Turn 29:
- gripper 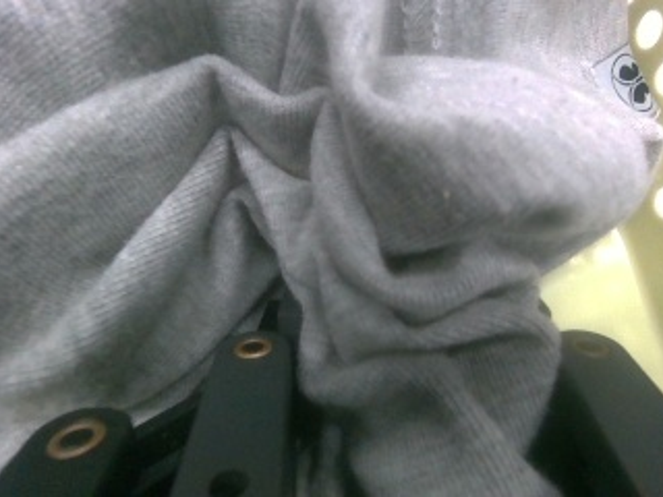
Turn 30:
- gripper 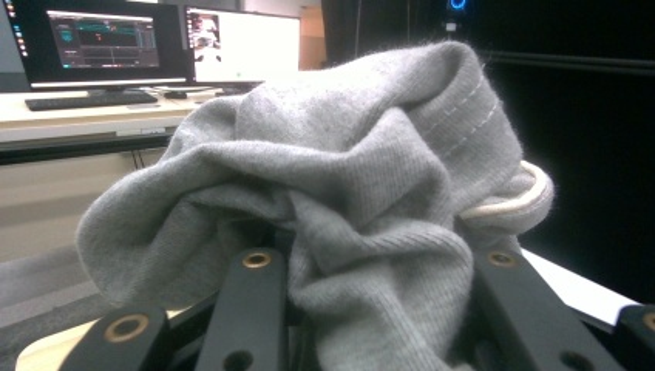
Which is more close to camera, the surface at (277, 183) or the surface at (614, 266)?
Pretty sure it's the surface at (277, 183).
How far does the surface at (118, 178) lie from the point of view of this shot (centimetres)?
It's roughly 127.9 cm from the lens.
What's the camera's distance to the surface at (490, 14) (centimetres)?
That's 128.0 cm.
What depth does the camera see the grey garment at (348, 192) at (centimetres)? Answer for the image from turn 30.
The grey garment at (348, 192) sits about 6.8 cm away.
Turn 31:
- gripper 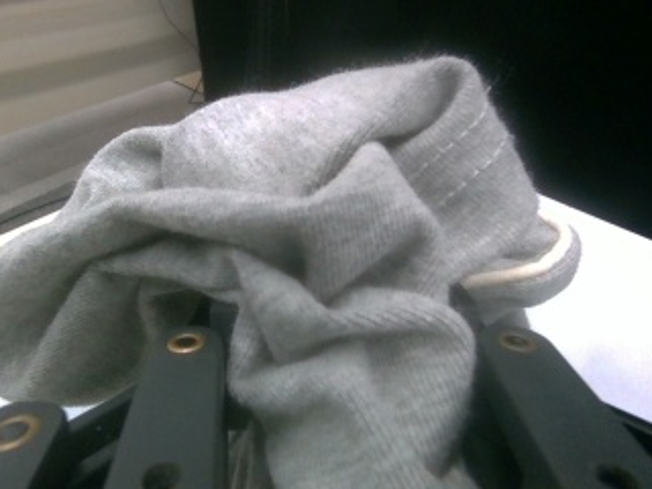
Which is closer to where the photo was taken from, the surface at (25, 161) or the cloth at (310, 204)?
That would be the cloth at (310, 204).
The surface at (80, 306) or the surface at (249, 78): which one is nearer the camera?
The surface at (80, 306) is nearer the lens.
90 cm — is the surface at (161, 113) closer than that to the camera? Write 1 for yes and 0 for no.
0
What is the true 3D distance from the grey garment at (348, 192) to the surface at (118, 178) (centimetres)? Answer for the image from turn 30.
The distance is about 145.6 cm.
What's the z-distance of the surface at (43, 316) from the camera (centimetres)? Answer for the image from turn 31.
Approximately 8.2 cm.
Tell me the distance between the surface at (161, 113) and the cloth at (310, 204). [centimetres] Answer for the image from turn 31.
Close to 188.4 cm.
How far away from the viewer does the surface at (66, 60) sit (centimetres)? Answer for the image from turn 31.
It's 127.0 cm away.
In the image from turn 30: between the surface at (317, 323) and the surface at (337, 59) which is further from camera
The surface at (337, 59) is farther.
